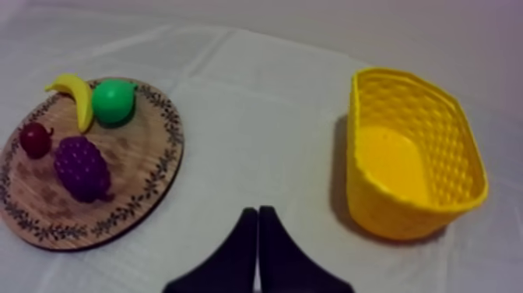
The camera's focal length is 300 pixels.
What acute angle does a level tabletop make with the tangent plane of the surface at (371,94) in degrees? 87 degrees
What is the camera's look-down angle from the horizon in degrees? 50 degrees
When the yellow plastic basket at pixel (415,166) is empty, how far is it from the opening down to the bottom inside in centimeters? 10.1 cm
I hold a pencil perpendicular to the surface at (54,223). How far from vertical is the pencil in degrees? 9 degrees
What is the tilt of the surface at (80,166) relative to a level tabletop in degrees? 11 degrees
